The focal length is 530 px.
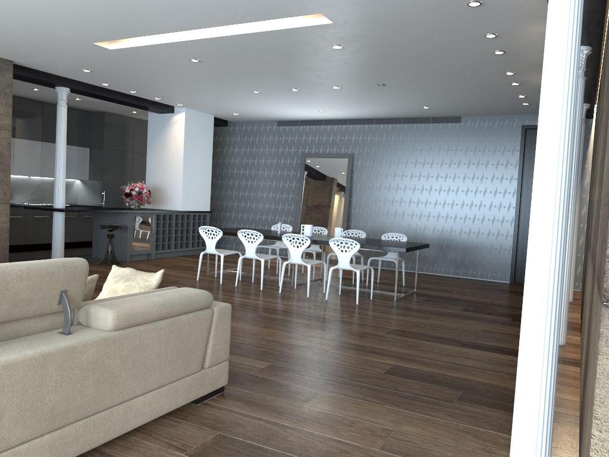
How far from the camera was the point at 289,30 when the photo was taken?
5.34m

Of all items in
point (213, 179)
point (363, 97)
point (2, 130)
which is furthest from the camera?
point (213, 179)

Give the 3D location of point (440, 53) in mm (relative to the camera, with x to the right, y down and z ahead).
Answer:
(1519, -1951, 5894)

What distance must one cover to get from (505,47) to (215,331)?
14.2 feet

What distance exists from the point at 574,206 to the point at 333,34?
2.95 meters

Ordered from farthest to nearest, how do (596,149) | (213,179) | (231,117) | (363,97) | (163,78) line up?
(213,179), (231,117), (363,97), (163,78), (596,149)

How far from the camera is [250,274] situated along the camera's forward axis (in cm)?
873

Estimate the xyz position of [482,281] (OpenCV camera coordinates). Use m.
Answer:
(3.20, 0.95, 9.51)

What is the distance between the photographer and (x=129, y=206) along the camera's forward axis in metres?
12.4

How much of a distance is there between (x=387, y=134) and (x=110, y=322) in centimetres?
863

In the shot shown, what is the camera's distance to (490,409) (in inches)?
134

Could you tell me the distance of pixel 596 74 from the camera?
600cm

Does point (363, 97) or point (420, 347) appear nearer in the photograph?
point (420, 347)

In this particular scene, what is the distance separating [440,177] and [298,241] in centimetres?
414

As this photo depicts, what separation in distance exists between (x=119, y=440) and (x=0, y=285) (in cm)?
104

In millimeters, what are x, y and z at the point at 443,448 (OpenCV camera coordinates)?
(747, 1180, 2824)

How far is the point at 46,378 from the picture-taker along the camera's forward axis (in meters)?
2.26

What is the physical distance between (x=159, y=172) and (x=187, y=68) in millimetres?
4075

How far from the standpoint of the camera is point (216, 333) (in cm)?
332

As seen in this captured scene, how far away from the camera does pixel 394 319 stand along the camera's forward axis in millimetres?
5957

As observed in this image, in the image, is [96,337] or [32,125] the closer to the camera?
[96,337]

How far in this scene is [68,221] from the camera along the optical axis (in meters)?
10.9
